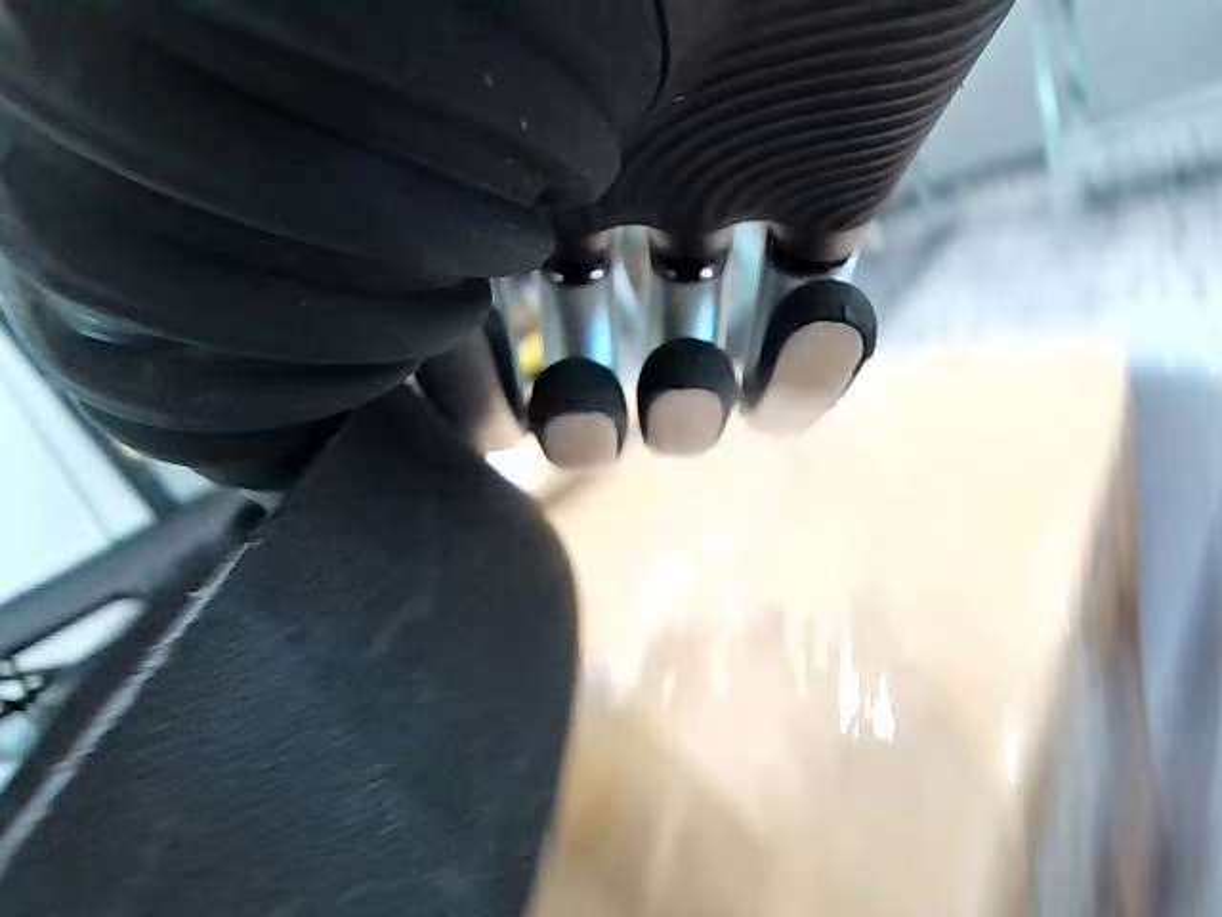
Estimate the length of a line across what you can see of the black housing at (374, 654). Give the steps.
Real span ≈ 6.1 cm
Edges: (107, 654), (575, 654)
Span in the image = 575 - 107 = 468 px
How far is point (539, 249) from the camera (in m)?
0.065
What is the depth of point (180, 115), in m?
0.039
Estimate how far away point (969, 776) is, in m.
0.143
